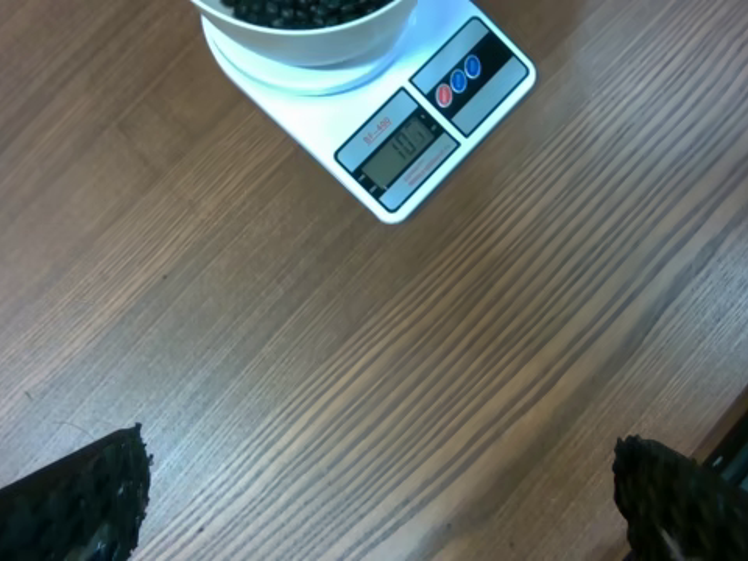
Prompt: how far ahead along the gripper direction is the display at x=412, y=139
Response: About 27.0 cm, forward only.

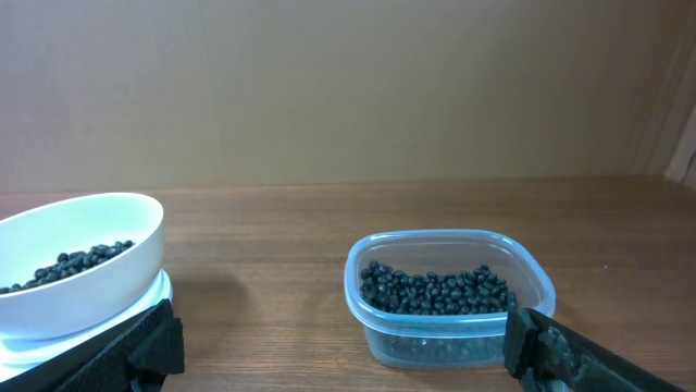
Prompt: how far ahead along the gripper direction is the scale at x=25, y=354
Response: About 12.3 cm, forward only.

